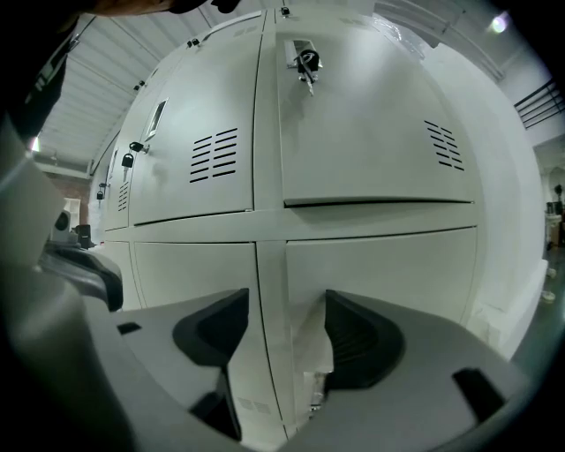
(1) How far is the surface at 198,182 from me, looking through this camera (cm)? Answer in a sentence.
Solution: In this image, the depth of the surface at 198,182 is roughly 14 centimeters.
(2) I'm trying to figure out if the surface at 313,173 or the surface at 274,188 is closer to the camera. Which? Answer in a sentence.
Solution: Between the surface at 313,173 and the surface at 274,188, the one closer to the camera is the surface at 313,173.
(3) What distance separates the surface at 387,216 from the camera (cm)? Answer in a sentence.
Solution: Seen from the camera, the surface at 387,216 lies at a depth of 11 centimeters.
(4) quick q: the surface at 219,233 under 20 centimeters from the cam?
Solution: Yes
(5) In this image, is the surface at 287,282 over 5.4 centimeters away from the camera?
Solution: Yes
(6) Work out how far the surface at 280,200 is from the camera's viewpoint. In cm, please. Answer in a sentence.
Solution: The surface at 280,200 lies at roughly 12 centimeters from the camera.
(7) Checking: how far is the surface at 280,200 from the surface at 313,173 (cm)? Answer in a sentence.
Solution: The estimated distance from the surface at 313,173 to the surface at 280,200 is 4 centimeters.
